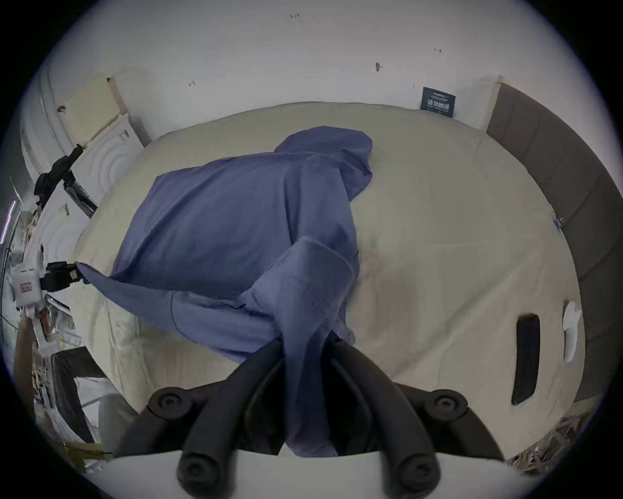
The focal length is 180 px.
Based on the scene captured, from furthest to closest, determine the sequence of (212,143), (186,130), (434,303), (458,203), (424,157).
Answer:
(186,130) → (212,143) → (424,157) → (458,203) → (434,303)

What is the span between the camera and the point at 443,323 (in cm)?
18.4

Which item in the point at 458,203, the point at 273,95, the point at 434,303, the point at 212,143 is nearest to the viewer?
the point at 434,303

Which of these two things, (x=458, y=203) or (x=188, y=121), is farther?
(x=188, y=121)

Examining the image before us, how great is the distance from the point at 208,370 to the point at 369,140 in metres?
0.500

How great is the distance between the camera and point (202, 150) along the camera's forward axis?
505 millimetres

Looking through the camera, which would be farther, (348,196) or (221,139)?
(221,139)

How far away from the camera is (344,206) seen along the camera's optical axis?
27.2 centimetres

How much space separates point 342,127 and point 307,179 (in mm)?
298

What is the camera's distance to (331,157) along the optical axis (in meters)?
0.332

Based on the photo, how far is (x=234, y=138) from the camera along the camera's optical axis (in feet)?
1.675

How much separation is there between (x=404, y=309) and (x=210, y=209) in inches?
14.28

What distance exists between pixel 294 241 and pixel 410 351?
20.8 cm

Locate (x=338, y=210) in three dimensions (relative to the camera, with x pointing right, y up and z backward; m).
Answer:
(0.040, 0.059, -0.268)

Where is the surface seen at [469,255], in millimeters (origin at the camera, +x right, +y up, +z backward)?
(246, -9, -219)

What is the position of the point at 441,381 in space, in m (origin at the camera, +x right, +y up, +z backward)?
(0.159, -0.161, -0.149)

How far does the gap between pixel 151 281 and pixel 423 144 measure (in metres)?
0.699

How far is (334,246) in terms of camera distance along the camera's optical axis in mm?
243

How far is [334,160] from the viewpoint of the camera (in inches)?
12.92

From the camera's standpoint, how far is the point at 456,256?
0.730 ft

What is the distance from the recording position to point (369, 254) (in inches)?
9.63

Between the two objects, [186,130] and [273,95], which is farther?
[186,130]

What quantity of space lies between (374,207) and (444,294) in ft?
0.558
